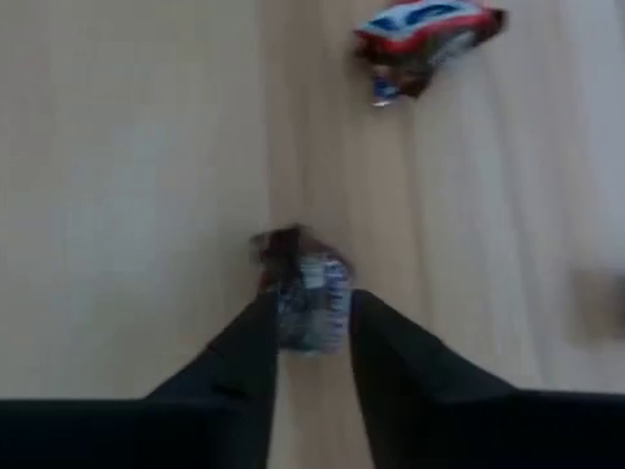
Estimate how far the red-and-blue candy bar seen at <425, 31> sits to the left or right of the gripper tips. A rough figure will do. Roughly 39 millimetres to the right.
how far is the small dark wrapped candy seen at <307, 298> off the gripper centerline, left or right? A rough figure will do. About 2 millimetres to the right, I think.
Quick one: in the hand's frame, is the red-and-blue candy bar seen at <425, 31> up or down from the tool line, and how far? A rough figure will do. Should be 70 millimetres up.
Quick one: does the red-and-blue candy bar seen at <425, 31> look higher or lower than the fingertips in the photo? In the photo, the red-and-blue candy bar seen at <425, 31> appears higher than the fingertips.
